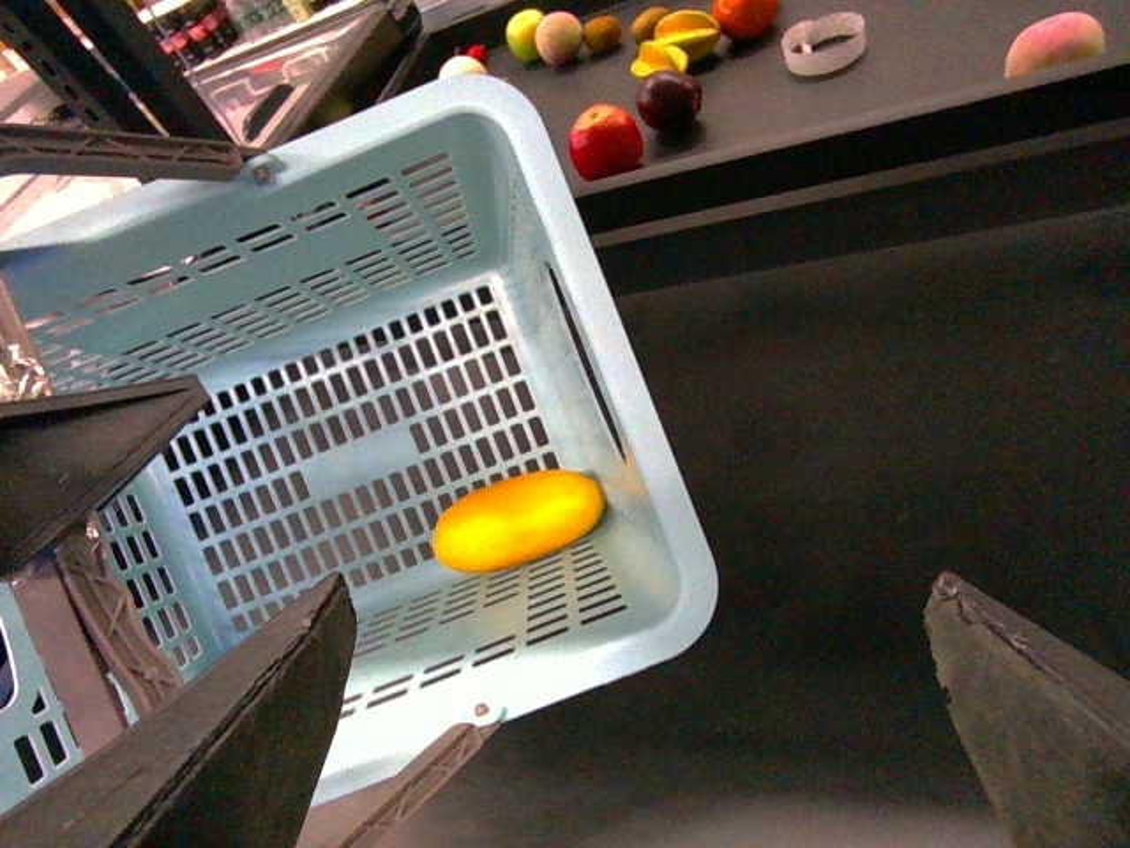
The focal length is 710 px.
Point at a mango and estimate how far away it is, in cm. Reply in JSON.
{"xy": [516, 520], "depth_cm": 45.7}
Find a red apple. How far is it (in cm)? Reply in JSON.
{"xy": [604, 140], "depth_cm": 87.2}
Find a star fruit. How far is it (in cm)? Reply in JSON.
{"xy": [680, 36], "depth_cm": 99.6}
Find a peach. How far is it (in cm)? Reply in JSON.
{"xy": [1058, 39], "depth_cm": 68.6}
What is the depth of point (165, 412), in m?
0.235
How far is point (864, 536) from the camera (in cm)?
50.5
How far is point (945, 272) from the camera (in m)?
0.619
